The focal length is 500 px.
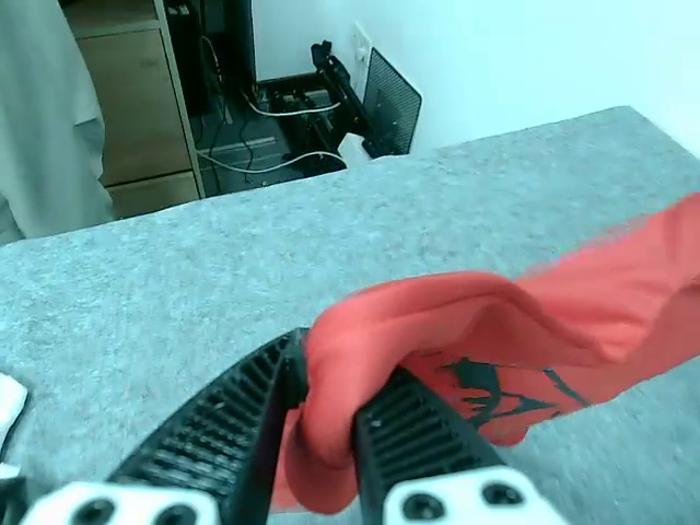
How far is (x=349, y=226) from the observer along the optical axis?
569mm

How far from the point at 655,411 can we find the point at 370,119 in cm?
122.5

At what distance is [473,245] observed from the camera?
54.8cm

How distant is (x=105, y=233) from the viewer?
0.565 m

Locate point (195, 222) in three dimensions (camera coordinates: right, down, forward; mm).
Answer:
(-164, -39, 575)

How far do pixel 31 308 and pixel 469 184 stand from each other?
503 mm

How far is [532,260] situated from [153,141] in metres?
1.029

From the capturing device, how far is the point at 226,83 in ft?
5.901

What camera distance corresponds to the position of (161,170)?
4.340 ft

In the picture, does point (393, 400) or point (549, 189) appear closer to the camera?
point (393, 400)

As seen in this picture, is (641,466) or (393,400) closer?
(393,400)

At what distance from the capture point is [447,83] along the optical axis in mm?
1099

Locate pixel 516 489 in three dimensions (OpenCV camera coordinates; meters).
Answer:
(0.027, 0.035, 0.075)

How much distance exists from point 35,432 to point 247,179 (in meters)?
1.302

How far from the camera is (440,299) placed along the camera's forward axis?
4.58 inches

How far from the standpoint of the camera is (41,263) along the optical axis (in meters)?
0.539

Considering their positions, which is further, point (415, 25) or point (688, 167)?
point (415, 25)

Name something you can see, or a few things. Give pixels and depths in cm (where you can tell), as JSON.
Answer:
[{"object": "wooden cabinet", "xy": [132, 98], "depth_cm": 116.0}, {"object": "red cloth", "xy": [459, 329]}]
